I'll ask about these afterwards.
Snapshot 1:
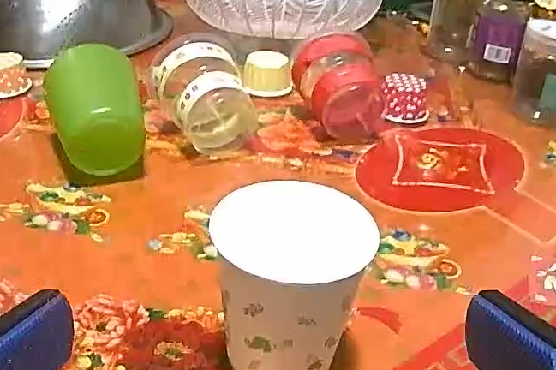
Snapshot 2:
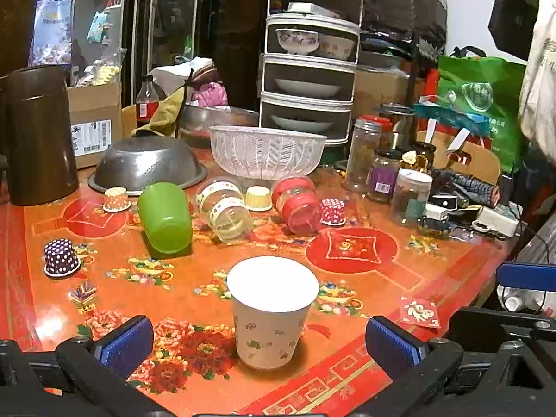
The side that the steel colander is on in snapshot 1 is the left.
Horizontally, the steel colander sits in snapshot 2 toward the left.
